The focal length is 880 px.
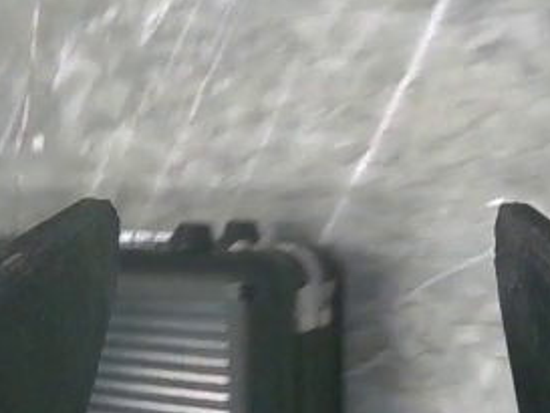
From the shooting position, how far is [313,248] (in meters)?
0.325

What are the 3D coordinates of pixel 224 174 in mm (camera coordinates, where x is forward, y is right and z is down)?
(343, -19, -13)

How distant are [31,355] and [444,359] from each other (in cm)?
21.1

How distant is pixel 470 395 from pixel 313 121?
0.111m

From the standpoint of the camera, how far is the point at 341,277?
32.1 cm

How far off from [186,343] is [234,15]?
0.437 feet

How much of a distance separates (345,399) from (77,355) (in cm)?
19.9

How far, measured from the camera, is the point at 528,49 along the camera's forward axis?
0.941 feet

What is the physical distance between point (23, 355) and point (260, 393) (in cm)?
16.1

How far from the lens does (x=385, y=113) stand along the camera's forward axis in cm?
31.2

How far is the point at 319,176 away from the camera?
1.064 ft

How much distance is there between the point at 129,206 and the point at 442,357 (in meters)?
0.141

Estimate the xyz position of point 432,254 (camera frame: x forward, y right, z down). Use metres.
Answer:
(0.305, 0.055, 0.016)

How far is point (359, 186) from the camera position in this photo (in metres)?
0.317

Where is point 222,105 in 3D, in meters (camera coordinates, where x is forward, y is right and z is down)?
(0.343, -0.020, -0.040)

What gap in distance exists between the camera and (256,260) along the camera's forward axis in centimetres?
27.0

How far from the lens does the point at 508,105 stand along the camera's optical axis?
0.954 ft

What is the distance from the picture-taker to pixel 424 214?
306 millimetres
